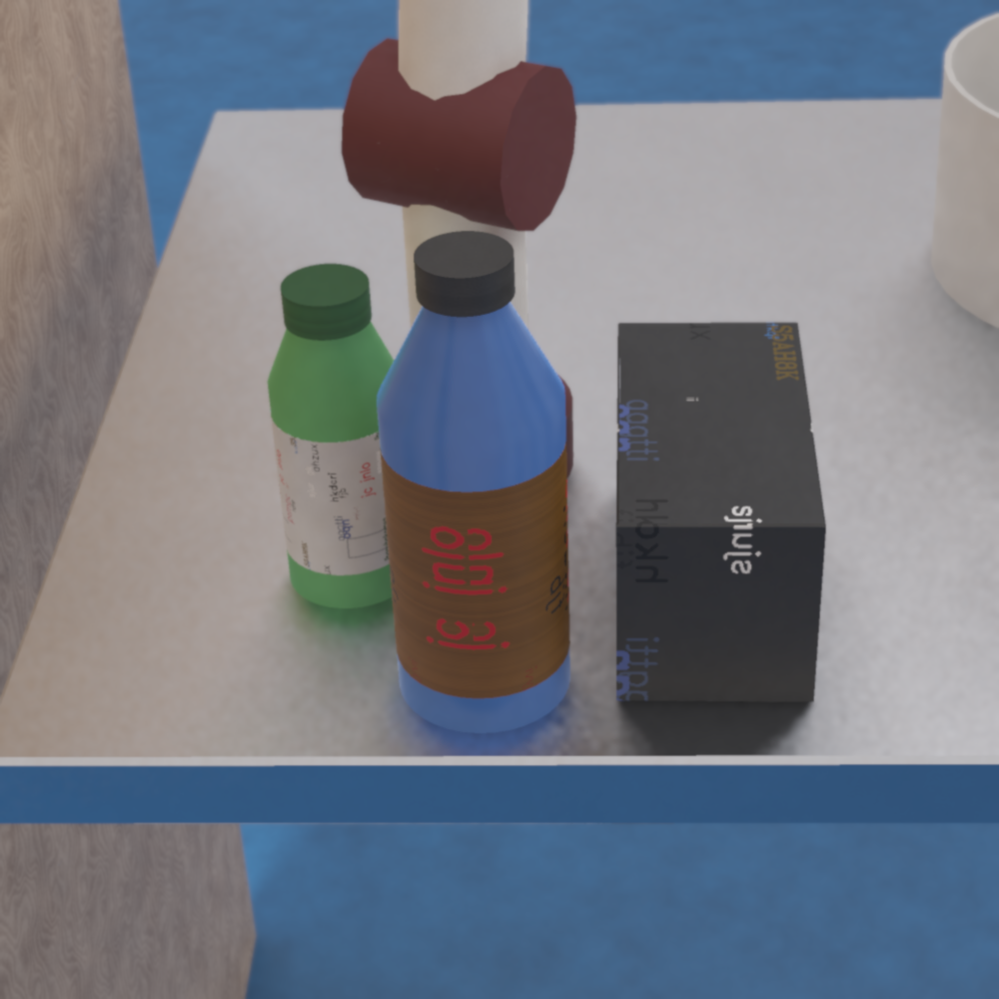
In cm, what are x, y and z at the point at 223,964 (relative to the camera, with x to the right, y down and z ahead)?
(-18.4, 31.0, 134.7)

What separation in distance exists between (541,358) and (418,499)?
0.058 m

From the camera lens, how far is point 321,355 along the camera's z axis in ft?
2.215

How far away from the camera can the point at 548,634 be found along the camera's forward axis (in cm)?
65.7

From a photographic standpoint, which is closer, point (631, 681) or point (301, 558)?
point (631, 681)

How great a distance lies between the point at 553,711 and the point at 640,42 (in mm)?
2293

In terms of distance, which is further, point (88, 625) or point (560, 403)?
point (88, 625)

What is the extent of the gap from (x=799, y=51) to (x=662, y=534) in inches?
89.84

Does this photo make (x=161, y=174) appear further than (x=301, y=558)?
Yes

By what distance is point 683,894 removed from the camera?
1495mm

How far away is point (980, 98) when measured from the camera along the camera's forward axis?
3.058ft

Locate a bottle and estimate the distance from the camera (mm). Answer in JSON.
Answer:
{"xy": [331, 438], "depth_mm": 685}

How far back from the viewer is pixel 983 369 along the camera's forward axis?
2.778 ft

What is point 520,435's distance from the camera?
607mm

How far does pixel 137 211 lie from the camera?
1.112 metres

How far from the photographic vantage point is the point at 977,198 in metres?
0.856

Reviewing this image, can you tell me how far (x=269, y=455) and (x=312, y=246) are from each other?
180 millimetres

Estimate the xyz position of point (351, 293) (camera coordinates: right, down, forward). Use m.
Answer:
(-0.049, -0.069, 0.671)
